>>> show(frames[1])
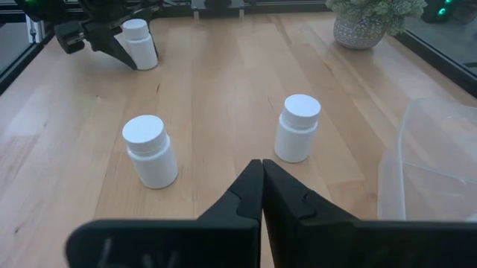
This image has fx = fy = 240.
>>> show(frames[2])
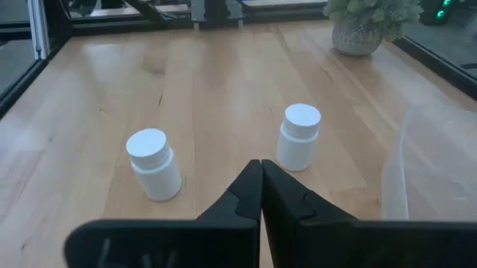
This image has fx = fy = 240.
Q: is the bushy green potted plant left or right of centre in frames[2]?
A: right
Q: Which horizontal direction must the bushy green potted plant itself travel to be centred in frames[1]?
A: left
